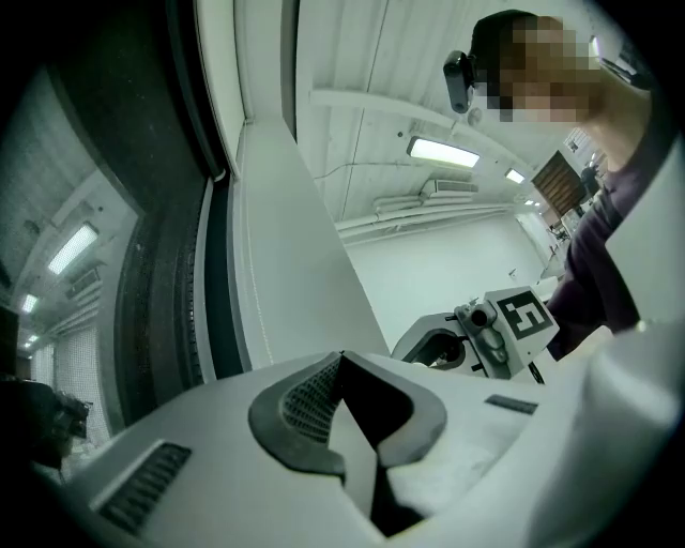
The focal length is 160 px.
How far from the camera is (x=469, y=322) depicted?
14.5 cm

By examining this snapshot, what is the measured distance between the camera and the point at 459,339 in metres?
0.144

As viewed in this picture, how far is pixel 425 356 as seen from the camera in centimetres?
15.4

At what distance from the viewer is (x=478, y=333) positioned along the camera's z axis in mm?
135

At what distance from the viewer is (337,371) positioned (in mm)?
91

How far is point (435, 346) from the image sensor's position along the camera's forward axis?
0.157 meters

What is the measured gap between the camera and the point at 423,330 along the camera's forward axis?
164 mm
